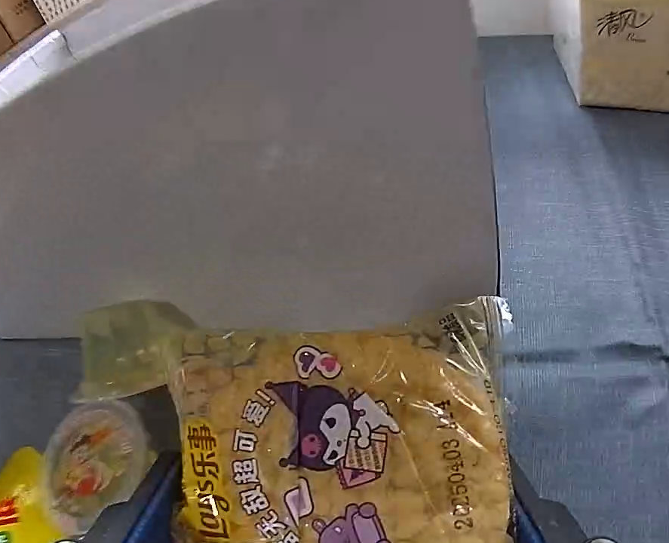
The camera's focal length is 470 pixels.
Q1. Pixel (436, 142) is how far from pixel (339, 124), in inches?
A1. Around 0.8 inches

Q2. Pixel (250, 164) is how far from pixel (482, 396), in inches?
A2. Around 3.0 inches

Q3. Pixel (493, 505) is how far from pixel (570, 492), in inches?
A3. Around 1.6 inches

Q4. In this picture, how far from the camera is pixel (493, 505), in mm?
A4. Around 83 millimeters

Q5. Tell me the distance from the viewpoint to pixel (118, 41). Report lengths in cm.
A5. Around 8.7 centimeters

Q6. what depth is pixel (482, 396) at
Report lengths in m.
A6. Around 0.097 meters

